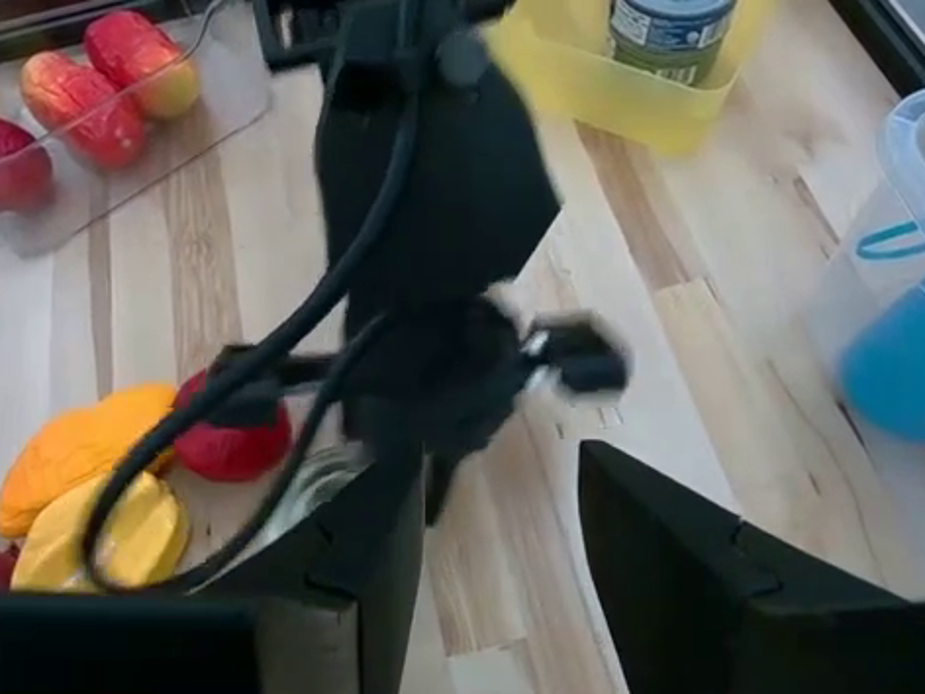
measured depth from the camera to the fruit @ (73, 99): 0.454 m
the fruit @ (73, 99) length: 0.107 m
